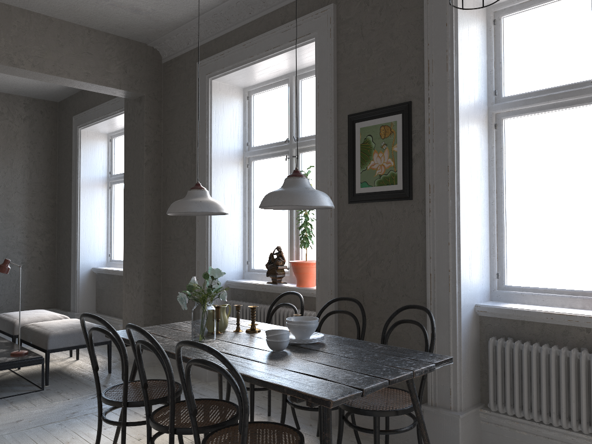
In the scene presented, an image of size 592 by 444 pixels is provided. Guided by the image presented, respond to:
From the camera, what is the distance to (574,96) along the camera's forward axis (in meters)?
2.88

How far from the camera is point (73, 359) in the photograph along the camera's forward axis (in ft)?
18.1

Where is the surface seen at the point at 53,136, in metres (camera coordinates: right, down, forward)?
(-3.86, -1.24, 7.46)

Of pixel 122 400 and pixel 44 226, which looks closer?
pixel 122 400

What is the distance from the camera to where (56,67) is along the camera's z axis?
4633 mm

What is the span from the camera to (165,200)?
5.30 m

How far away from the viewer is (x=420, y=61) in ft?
10.4

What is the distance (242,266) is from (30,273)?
158 inches

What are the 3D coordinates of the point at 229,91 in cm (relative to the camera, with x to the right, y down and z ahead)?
(-85, -125, 488)

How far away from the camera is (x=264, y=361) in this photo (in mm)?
2412

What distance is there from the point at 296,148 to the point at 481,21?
188cm

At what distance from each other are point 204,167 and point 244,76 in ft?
2.97

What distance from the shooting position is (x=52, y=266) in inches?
292

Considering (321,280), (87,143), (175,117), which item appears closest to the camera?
(321,280)

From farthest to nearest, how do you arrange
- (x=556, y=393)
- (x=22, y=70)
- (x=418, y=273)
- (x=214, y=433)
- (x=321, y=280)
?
(x=22, y=70) > (x=321, y=280) > (x=418, y=273) > (x=556, y=393) > (x=214, y=433)

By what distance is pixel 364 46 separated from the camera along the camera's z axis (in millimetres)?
3479

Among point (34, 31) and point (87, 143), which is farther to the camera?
point (87, 143)

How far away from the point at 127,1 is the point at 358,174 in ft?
8.43

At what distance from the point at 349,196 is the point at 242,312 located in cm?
168

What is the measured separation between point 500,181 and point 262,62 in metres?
2.21

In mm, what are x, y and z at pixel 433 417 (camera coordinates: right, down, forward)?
(673, 1143, 2990)

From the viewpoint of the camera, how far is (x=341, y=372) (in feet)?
7.24
